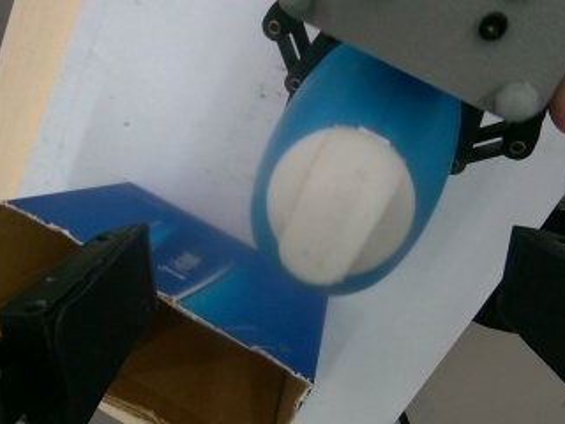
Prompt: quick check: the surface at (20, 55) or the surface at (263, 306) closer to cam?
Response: surface at (263, 306)

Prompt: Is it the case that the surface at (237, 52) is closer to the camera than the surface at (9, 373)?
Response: No.

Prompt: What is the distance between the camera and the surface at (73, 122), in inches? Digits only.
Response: 16.5

